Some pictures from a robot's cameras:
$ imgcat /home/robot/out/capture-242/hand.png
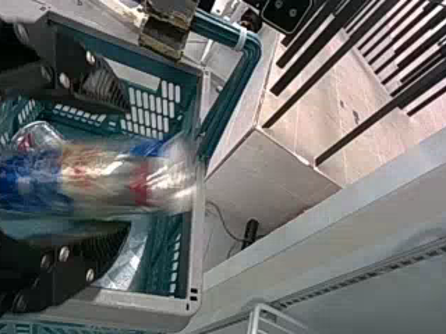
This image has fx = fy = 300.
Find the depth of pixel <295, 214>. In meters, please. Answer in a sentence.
Seen from the camera, pixel <295, 214> lies at a depth of 1.5 m.
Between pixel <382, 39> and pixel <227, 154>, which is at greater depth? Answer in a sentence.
Of pixel <382, 39> and pixel <227, 154>, the one sitting further away is pixel <382, 39>.
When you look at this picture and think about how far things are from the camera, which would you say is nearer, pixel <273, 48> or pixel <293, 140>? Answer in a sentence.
From the camera's viewpoint, the closer of pixel <273, 48> and pixel <293, 140> is pixel <293, 140>.
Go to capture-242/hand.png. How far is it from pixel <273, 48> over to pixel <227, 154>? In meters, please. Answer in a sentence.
The distance separating pixel <273, 48> and pixel <227, 154> is roughly 0.8 m.
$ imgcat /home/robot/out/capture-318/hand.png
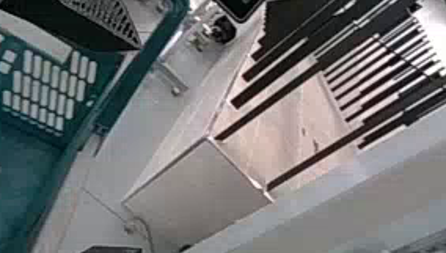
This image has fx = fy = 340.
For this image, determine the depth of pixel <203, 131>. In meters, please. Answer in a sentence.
From the lens, pixel <203, 131> is about 1.3 m away.
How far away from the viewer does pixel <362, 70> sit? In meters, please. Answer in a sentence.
As far as I can tell, pixel <362, 70> is 3.9 m from the camera.
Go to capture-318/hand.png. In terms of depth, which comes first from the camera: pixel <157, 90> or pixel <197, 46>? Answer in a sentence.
Of pixel <157, 90> and pixel <197, 46>, the shallower in depth is pixel <157, 90>.
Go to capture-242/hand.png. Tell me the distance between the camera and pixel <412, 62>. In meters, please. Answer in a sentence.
Along the camera's viewing axis, pixel <412, 62> is 3.1 m out.
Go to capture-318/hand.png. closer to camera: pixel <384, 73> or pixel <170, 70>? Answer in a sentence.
Of pixel <170, 70> and pixel <384, 73>, the one nearer the lens is pixel <170, 70>.
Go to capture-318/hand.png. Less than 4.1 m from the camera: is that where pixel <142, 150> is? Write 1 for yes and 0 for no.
1
